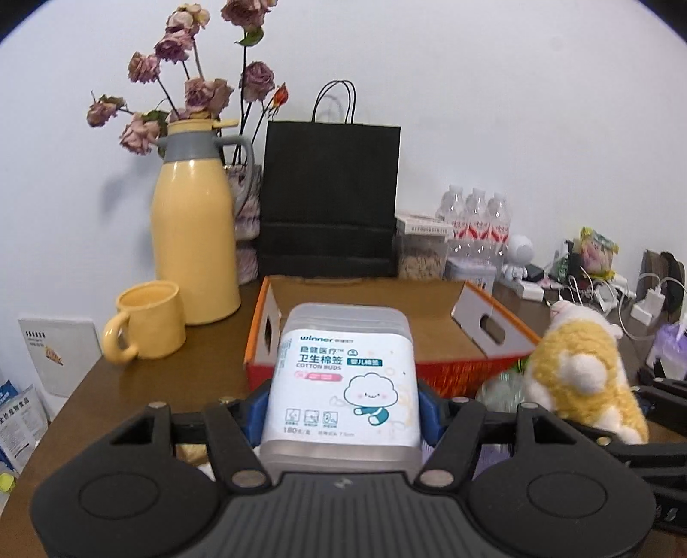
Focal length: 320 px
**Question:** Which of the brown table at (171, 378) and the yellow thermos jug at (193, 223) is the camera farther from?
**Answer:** The yellow thermos jug

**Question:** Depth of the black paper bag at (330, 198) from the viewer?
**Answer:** Around 0.572 m

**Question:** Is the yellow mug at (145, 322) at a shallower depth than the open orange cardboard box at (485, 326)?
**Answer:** Yes

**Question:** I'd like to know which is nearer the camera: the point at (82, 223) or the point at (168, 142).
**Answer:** The point at (168, 142)

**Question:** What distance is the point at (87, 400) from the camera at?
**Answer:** Around 0.280 m

